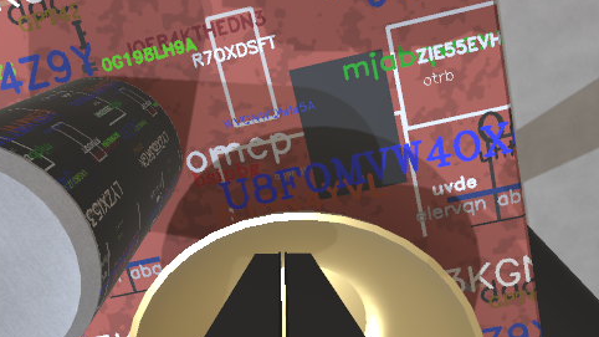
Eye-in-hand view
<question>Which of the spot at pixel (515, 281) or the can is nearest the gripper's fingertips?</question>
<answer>The can.</answer>
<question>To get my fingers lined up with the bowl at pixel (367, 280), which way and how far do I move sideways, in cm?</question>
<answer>Right: 4.2 centimeters.</answer>
